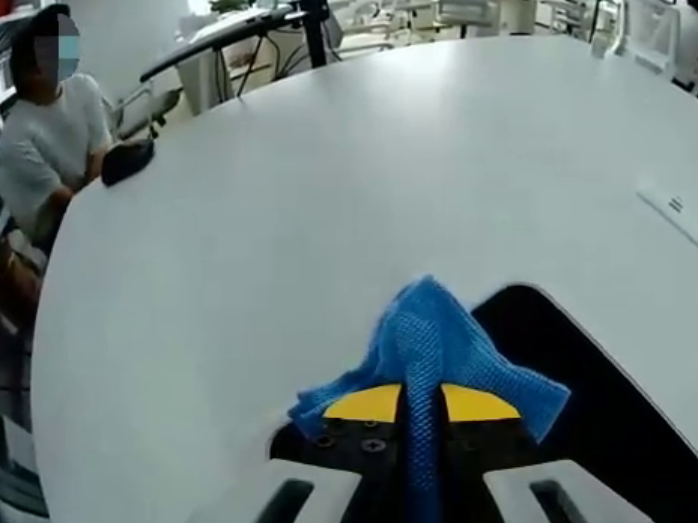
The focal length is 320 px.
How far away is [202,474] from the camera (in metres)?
0.13

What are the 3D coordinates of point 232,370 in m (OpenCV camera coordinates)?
(-0.067, 0.061, 0.163)

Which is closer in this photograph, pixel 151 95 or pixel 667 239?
pixel 667 239

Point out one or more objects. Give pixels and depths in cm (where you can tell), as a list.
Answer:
- blue knitted cleaning cloth (424, 350): 11.6 cm
- dark rectangular mirror (613, 432)

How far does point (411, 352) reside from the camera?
11.7cm

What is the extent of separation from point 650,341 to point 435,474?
14.9 centimetres

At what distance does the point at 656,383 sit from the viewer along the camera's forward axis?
0.332 ft

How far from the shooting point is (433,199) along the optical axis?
217 mm

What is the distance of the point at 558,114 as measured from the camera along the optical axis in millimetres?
274

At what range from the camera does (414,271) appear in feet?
0.60

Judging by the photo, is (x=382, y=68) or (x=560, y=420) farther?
(x=382, y=68)

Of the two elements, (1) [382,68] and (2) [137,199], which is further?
(1) [382,68]

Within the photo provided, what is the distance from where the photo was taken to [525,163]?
0.746 feet

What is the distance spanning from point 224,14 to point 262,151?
2.39m

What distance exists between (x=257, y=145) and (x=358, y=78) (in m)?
0.19

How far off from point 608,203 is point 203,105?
6.378 ft

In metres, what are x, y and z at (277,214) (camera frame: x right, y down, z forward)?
(-0.055, -0.035, 0.235)

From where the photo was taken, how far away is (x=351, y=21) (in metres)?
3.23
